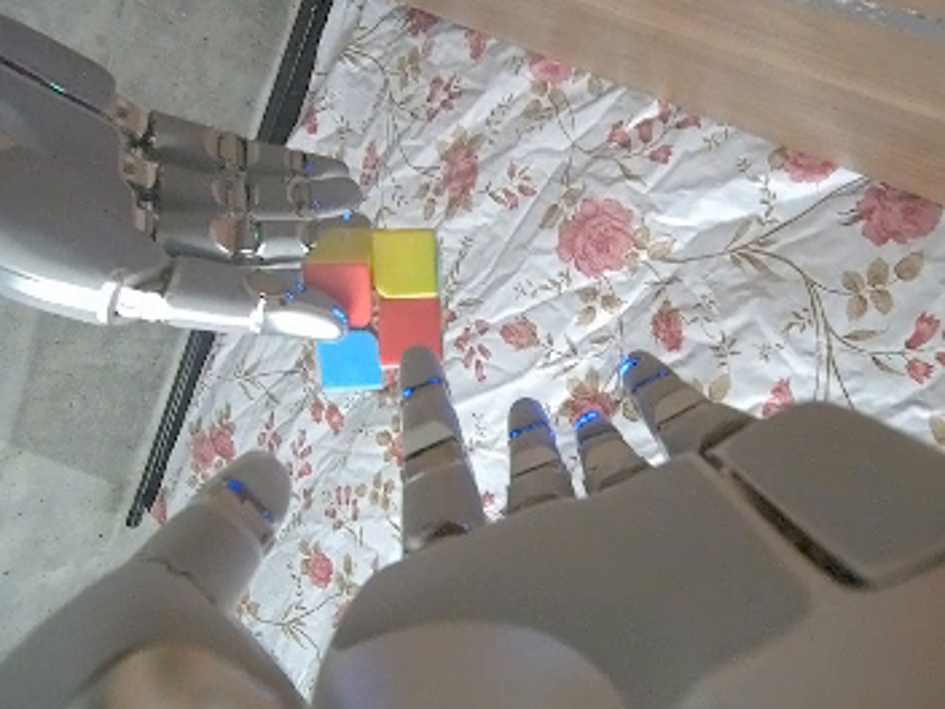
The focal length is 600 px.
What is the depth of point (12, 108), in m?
0.214
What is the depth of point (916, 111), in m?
0.373
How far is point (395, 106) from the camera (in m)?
0.771
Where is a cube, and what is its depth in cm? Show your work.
Position in the image: (404, 248)
Endpoints: (371, 267), (436, 263)
Apparent size = √((436 - 371)² + (267 - 263)²) = 65 px
True size ≈ 2.5 cm
Depth = focal length · true size / apparent size = 600 · 2.5 / 65 = 23.1 cm
